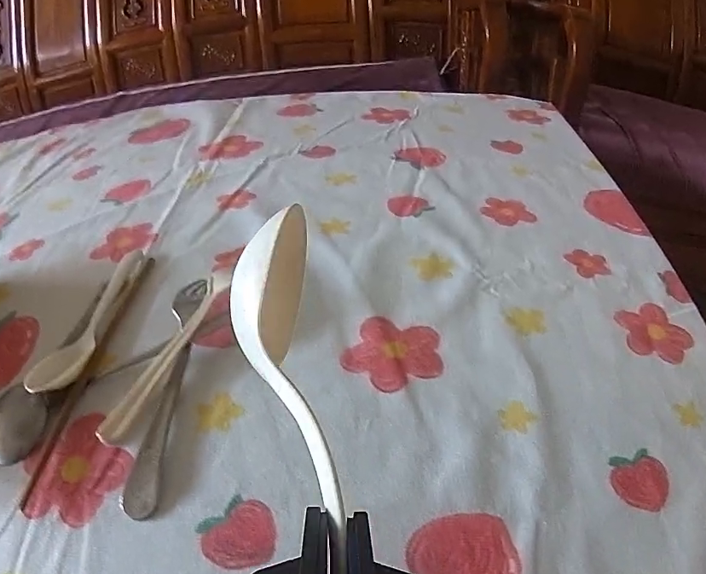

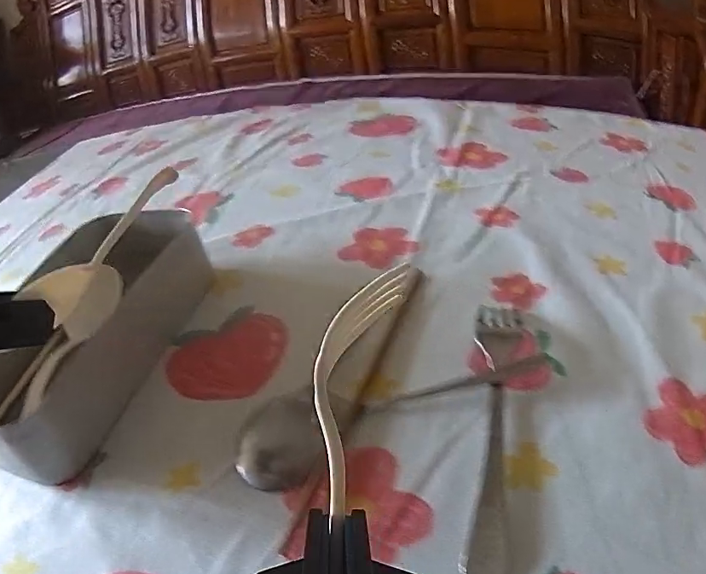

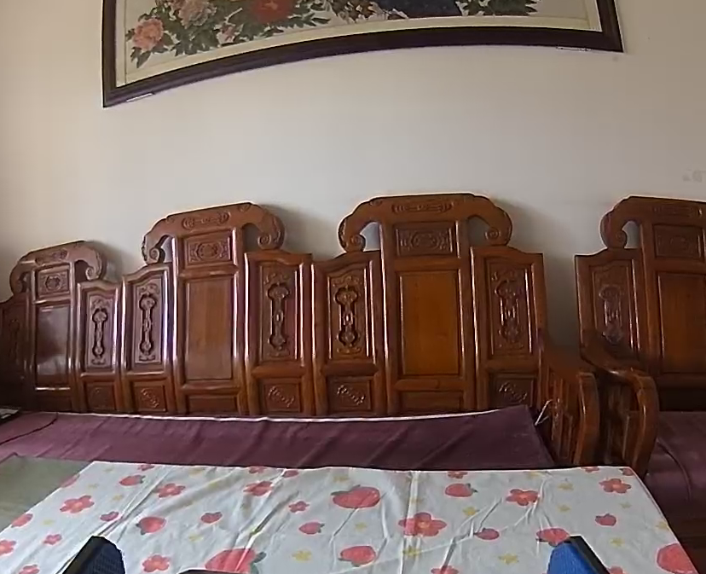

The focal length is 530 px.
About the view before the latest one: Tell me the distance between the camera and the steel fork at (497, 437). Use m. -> Looking through the camera, the steel fork at (497, 437) is about 0.241 meters away.
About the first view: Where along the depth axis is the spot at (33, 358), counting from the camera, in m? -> Seen from the camera, the spot at (33, 358) lies at a depth of 0.298 meters.
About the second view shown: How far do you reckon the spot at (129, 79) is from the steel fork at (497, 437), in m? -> The actual distance between the spot at (129, 79) and the steel fork at (497, 437) is close to 1.698 meters.
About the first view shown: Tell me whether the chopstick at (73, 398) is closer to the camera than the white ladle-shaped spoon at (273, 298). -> No.
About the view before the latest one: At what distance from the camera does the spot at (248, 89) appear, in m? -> Relative to the camera, the spot at (248, 89) sits at a depth of 1.315 meters.
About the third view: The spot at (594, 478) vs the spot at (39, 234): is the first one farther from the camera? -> No.
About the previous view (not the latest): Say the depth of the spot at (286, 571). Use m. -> Along the camera's viewing axis, the spot at (286, 571) is 0.090 meters out.
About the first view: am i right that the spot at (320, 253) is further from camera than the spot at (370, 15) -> No.
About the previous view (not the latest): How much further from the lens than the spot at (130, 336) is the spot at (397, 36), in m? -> Along the optical axis, the spot at (397, 36) lies beyond the spot at (130, 336) by 0.926 meters.
